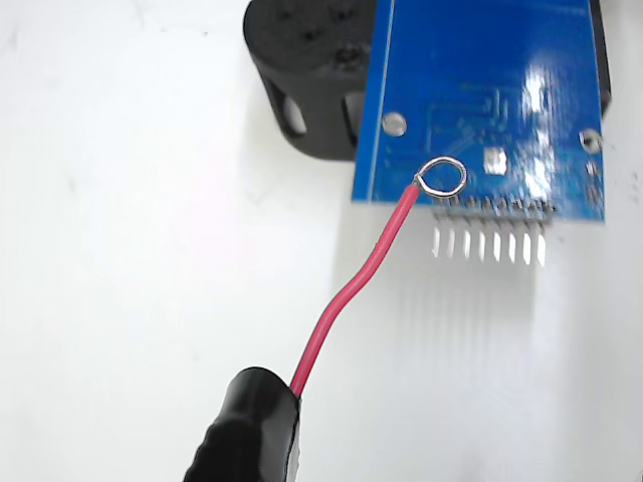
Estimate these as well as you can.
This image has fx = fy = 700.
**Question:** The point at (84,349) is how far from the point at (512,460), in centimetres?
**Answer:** 20.6 centimetres.

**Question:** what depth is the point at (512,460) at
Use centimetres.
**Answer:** 27.2 centimetres.

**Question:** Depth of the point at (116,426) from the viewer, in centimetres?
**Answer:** 29.8 centimetres.

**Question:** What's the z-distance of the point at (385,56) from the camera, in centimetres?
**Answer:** 25.5 centimetres.

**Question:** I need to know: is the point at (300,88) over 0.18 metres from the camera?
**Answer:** Yes.

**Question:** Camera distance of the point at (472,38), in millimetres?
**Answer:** 255 millimetres.

